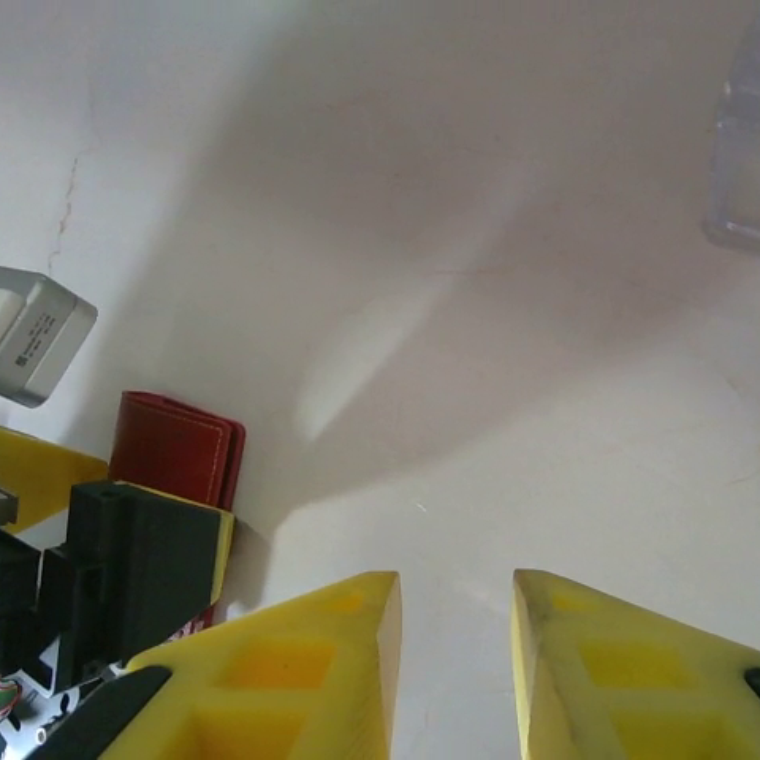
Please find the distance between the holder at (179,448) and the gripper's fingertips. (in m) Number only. 0.218
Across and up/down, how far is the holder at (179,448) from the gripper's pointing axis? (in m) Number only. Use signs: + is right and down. -0.122, 0.079
